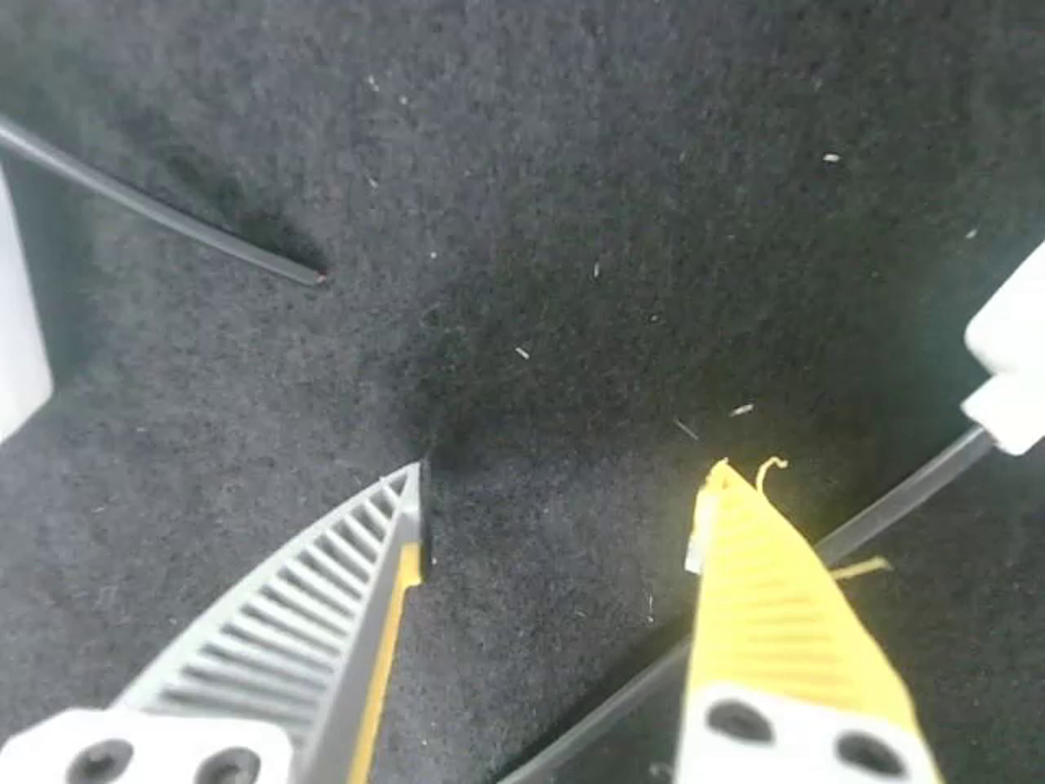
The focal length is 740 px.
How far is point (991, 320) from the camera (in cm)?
11.9
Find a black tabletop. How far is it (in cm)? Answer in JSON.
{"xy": [541, 180], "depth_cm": 11.3}
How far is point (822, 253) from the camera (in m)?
0.118
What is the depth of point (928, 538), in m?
0.136
